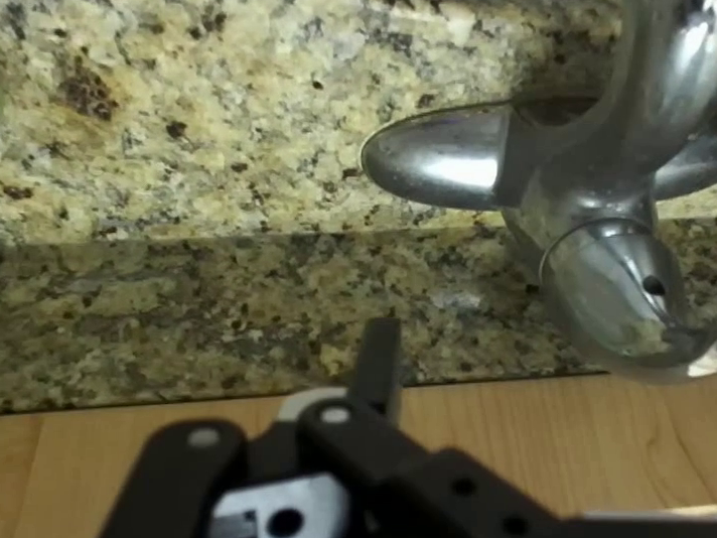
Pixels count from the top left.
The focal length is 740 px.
Is the gap between the camera and the spot at pixel <456, 476> smaller than 20 centimetres?
A) Yes
B) No
A
What margin of depth does the spot at pixel <463, 349> have over the spot at pixel <351, 430>?
A) 18 centimetres
B) 5 centimetres
C) 10 centimetres
D) 3 centimetres
A
The spot at pixel <279, 358> to the spot at pixel <1, 251>, how far?
A) 6 centimetres
B) 4 centimetres
C) 9 centimetres
D) 13 centimetres
D
